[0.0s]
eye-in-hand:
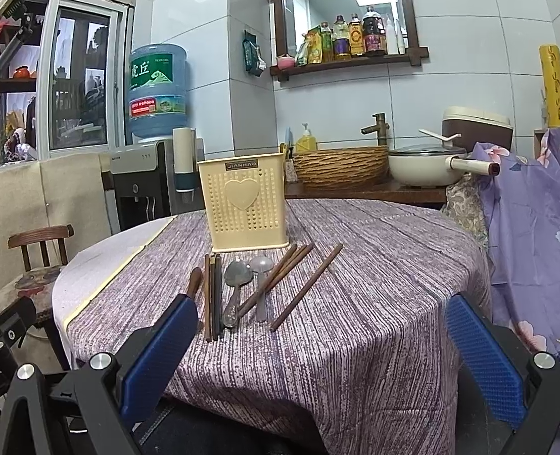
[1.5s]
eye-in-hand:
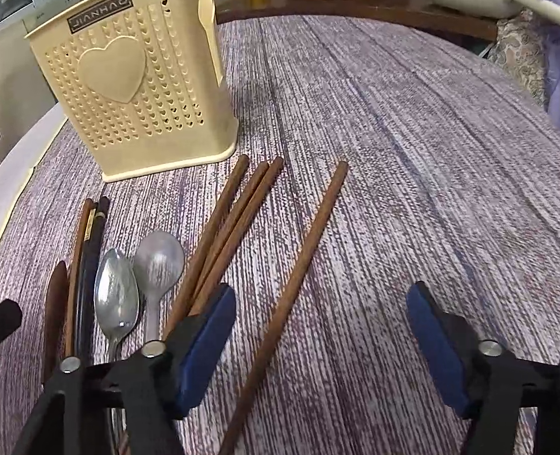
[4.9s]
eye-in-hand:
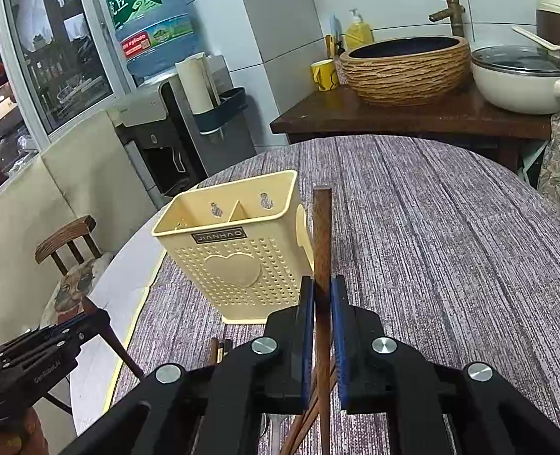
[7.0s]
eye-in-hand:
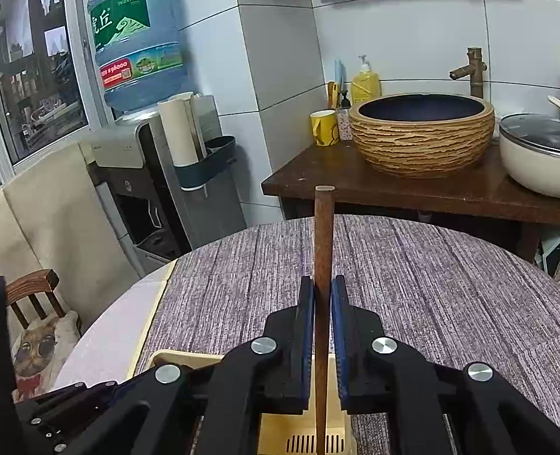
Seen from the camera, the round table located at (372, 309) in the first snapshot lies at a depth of 28.5 cm.
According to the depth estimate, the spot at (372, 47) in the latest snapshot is 85.7 cm from the camera.
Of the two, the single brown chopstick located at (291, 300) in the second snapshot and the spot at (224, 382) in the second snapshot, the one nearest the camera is the spot at (224, 382) in the second snapshot.
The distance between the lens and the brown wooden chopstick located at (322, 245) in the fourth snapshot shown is 12.4 cm.
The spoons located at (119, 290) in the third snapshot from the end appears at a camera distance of 16.1 cm.
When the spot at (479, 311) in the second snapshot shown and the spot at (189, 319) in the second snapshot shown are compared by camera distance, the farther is the spot at (479, 311) in the second snapshot shown.
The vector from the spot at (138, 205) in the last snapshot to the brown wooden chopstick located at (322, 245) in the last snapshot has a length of 91.5 cm.
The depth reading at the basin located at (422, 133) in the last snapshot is 54.9 cm.
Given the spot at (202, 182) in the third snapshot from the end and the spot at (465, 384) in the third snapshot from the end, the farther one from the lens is the spot at (202, 182) in the third snapshot from the end.
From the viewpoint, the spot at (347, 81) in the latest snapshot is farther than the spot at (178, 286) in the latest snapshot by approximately 46.1 cm.
